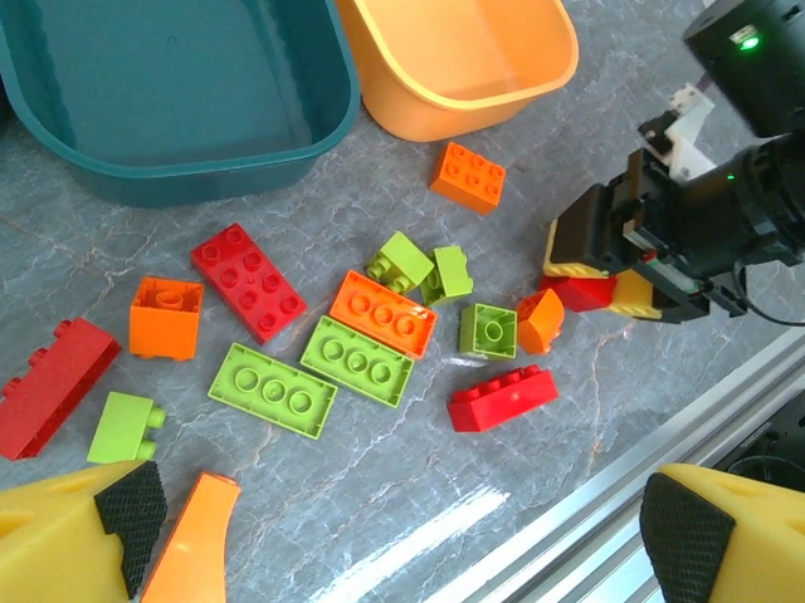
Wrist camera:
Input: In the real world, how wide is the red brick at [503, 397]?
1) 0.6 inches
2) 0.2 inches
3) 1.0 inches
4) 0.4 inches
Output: 3
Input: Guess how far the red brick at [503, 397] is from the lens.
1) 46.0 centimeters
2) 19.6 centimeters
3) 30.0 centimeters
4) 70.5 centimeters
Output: 3
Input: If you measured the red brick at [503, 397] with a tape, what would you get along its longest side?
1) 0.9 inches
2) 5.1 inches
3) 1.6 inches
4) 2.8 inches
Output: 4
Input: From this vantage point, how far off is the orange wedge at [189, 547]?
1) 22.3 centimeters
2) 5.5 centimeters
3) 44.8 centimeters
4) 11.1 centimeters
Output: 1
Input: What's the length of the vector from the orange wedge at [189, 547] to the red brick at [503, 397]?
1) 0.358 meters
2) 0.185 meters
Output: 2
